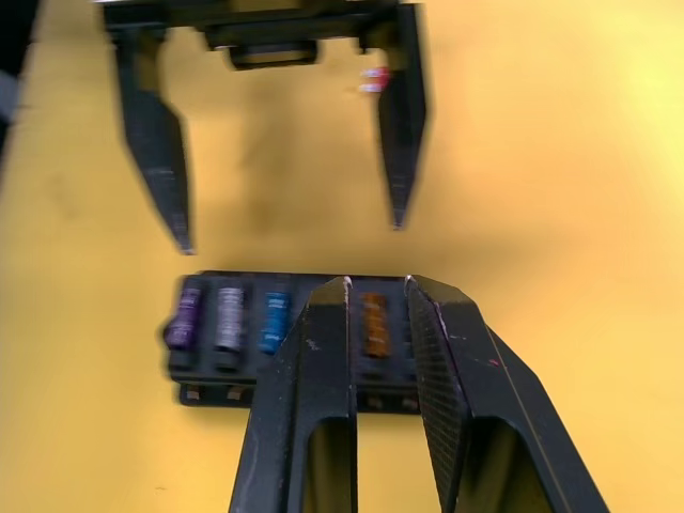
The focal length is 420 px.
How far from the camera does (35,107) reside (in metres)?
0.217

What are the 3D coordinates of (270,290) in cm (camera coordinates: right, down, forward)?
(-2.6, 1.3, 15.5)

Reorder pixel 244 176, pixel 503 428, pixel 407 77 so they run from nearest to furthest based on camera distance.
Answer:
pixel 503 428 < pixel 407 77 < pixel 244 176

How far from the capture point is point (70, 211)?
18.8 cm

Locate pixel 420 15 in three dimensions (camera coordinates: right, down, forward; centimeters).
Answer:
(2.7, -8.1, 13.9)

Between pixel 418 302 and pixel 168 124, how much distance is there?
0.106m

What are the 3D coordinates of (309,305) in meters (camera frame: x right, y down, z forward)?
(-0.006, 0.009, 0.078)

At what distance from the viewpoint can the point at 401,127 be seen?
0.140m

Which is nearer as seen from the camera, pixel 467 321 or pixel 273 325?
pixel 467 321

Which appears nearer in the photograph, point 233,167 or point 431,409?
point 431,409

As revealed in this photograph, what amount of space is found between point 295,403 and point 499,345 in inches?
1.36

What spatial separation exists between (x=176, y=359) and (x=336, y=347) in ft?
0.319

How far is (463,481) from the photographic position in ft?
0.213

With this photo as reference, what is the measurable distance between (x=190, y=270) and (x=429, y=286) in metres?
0.118

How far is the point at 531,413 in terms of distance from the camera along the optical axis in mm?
61

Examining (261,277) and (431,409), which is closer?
(431,409)

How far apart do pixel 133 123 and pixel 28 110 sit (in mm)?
132

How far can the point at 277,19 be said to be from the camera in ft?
0.465

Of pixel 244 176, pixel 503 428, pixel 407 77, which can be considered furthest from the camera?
pixel 244 176

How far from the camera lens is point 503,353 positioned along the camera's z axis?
2.66 inches

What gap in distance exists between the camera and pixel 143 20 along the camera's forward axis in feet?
0.442

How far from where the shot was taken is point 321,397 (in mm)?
60
